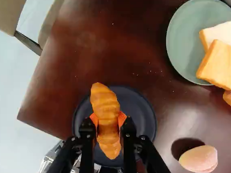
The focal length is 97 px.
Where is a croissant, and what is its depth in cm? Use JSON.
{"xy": [106, 106], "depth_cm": 15.1}
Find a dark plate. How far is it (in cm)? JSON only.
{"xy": [144, 115], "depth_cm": 29.4}
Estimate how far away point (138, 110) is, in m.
0.29
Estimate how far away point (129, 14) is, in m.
0.28
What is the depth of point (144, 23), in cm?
28.2
